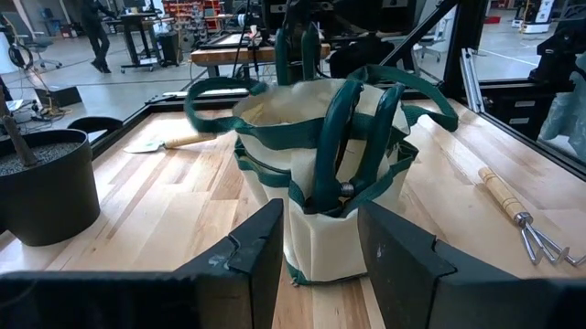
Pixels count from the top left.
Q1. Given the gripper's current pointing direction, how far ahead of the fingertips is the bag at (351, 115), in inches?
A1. 4 inches.

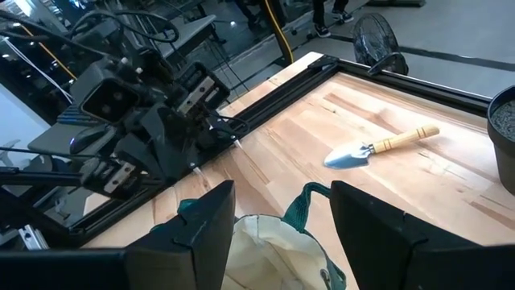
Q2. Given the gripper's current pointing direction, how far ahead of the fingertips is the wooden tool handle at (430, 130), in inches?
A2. 11 inches.

